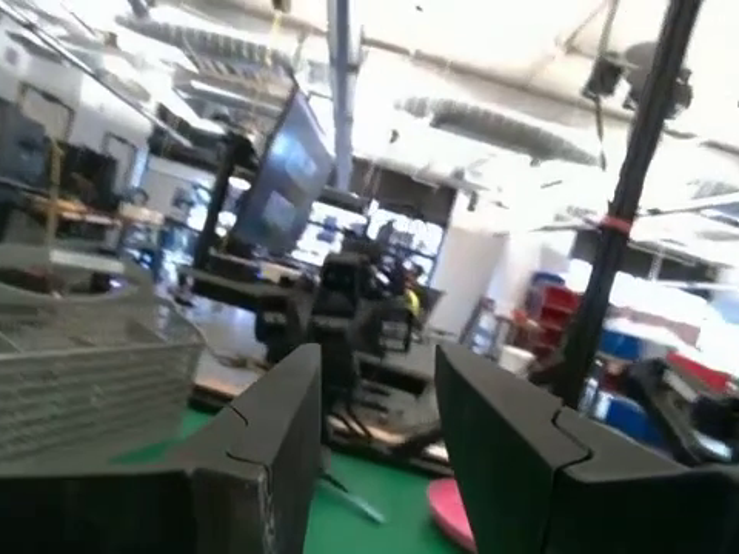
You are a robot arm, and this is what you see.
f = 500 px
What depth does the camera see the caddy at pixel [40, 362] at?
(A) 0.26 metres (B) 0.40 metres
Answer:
(B)
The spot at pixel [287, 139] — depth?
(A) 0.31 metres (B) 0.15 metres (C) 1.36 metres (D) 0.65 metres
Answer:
(C)
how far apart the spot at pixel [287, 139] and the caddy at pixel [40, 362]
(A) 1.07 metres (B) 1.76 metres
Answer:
(A)
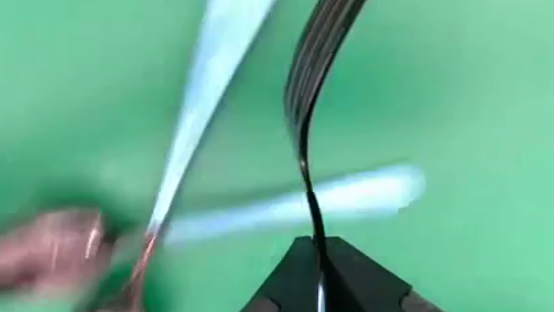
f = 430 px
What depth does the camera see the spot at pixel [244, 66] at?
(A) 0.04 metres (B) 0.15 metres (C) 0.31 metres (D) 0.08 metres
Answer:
(B)
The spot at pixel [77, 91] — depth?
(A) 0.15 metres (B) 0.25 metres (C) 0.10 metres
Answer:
(A)
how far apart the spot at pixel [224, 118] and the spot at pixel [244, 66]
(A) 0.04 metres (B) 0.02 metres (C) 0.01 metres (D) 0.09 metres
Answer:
(B)
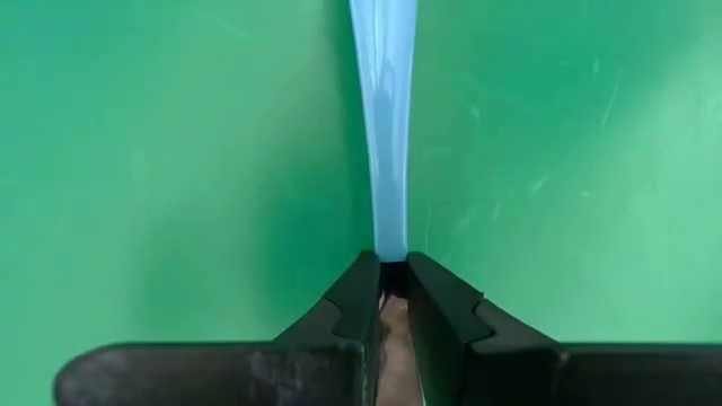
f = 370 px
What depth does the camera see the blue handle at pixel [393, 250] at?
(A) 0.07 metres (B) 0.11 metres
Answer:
(B)
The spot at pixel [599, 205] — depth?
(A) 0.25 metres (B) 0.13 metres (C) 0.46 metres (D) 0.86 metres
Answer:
(B)
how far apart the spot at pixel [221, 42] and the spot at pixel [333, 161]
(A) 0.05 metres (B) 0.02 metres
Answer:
(A)
